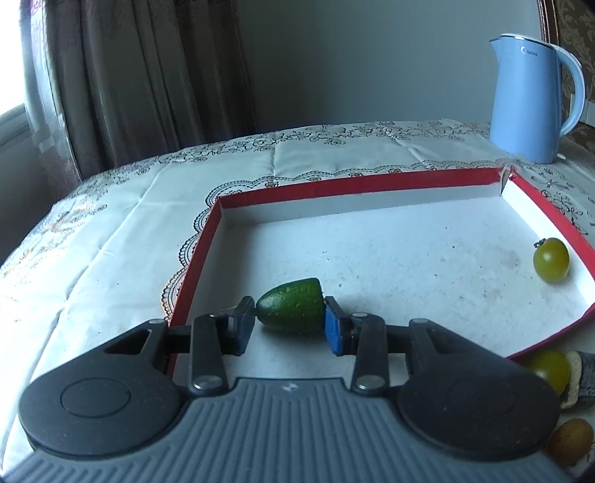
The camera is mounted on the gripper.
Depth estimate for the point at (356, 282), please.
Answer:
18.9 centimeters
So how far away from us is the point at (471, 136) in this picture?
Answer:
43.2 centimeters
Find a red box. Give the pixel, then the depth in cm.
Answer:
(357, 186), 25.0 centimeters
